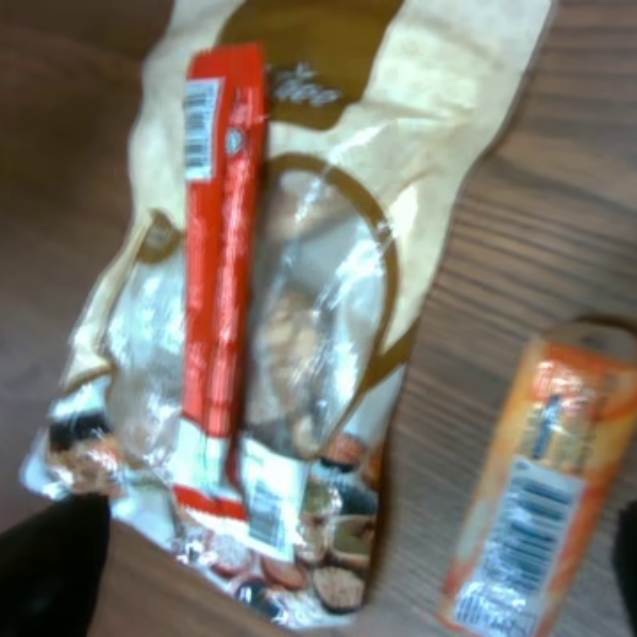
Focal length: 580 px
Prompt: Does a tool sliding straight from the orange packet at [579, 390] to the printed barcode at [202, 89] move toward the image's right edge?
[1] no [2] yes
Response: 1

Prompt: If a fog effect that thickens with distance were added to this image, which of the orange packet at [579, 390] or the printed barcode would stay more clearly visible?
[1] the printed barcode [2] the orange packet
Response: 2

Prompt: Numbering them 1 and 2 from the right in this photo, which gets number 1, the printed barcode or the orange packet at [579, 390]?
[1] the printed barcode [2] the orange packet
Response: 2

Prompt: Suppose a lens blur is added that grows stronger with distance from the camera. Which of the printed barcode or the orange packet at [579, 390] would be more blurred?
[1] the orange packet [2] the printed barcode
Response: 2

